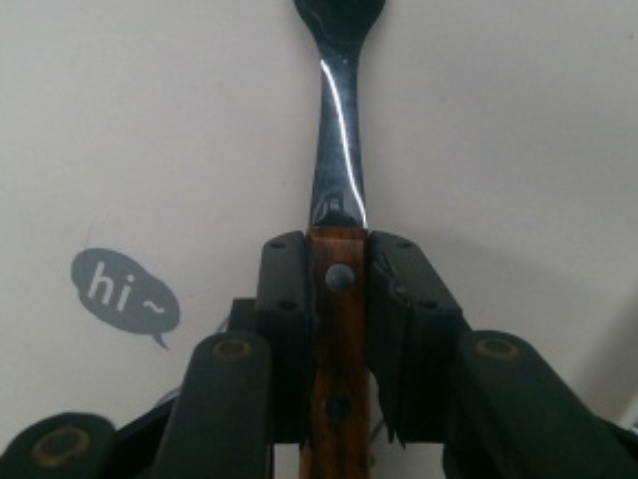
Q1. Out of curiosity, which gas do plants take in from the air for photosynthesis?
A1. Carbon dioxide

Q2. What distance separates pixel (80, 380) from the camera? A rough figure will do. Write numbers in words.
A2. Five inches.

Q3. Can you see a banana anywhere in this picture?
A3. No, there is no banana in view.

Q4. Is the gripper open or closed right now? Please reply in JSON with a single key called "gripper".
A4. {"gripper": "closed"}

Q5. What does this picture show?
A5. A black gripper is holding a shiny metal utensil by its brown wooden handle over a pale surface printed with a grey speech bubble that says "hi ~".

Q6. does the camera sit more than 2 inches from the spot at (337, 309)
True or false?
A6. True.

